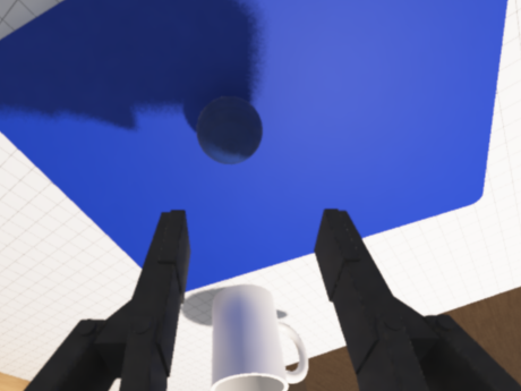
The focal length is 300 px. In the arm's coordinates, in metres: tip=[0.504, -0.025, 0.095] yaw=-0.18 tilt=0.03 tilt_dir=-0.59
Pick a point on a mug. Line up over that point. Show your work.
Mug: at (250, 347)
Where the gripper would land: (244, 159)
Offset right in the picture ~ 0.007 m
Offset up in the picture ~ -0.180 m
Picture right, in the arm's axes = (cos(yaw), sin(yaw)) = (cos(-0.18), sin(-0.18)) = (0.984, -0.179)
Picture up, in the arm's axes = (-sin(yaw), cos(yaw)) = (0.179, 0.984)
Move = offset right * picture right + offset up * picture up = 0.007 * (0.984, -0.179) + (-0.180) * (0.179, 0.984) = (-0.025, -0.178) m
New position = tip + move = (0.504, -0.025) + (-0.025, -0.178) = (0.479, -0.203) m
Distance to move = sqrt((-0.025)**2 + (-0.178)**2) = 0.180 m
Lined up before the move (within 0.02 m)? 0.180 >= 0.02, so no
